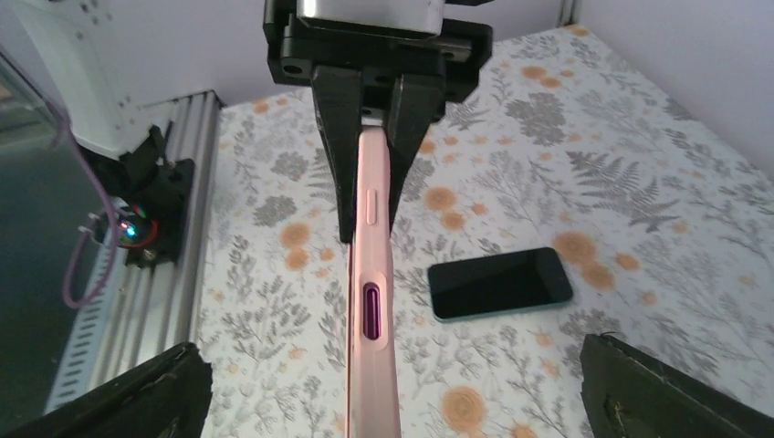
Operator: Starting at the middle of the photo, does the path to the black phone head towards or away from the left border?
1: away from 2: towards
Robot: 1
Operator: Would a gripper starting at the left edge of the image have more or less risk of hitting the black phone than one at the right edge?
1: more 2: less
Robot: 2
